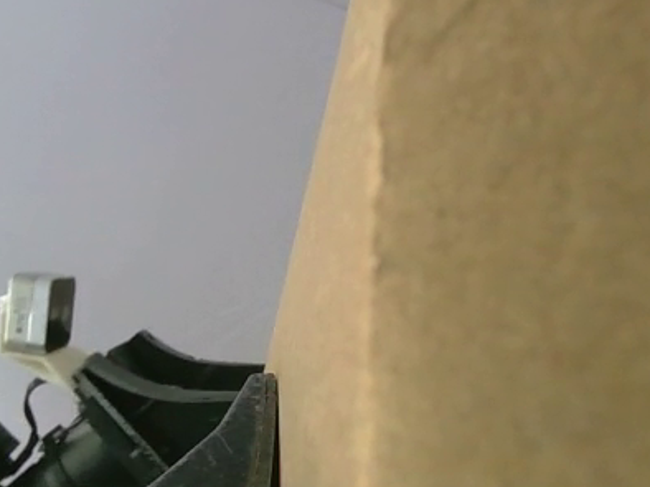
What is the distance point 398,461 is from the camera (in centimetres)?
5.4

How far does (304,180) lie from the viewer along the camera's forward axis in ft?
2.567

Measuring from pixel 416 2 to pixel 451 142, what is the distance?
0.015 m

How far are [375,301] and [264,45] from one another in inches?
30.74

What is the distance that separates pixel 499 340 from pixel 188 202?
2.358 ft

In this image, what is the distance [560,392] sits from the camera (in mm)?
53

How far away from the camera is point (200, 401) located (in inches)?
12.40

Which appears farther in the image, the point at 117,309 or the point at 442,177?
the point at 117,309

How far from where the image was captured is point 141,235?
2.408 feet

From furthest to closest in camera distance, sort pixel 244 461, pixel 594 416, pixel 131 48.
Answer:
pixel 131 48 > pixel 244 461 > pixel 594 416

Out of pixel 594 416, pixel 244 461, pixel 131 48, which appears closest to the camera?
pixel 594 416

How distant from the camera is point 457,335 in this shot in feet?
0.187

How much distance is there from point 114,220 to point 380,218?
711 millimetres

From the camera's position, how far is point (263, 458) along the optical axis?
0.092m

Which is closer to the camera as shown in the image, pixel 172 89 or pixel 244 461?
pixel 244 461

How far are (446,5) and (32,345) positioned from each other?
0.328 m

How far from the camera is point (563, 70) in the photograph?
6.3cm

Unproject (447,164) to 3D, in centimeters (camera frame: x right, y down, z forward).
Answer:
(1.2, -0.7, 6.3)

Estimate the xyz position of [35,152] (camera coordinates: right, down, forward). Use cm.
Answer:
(-32.6, -10.2, 72.4)

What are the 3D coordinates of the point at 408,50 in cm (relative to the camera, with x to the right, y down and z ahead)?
(0.8, -1.9, 6.7)

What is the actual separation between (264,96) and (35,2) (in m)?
0.281

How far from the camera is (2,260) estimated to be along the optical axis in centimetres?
69.7

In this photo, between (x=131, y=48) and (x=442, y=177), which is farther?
(x=131, y=48)
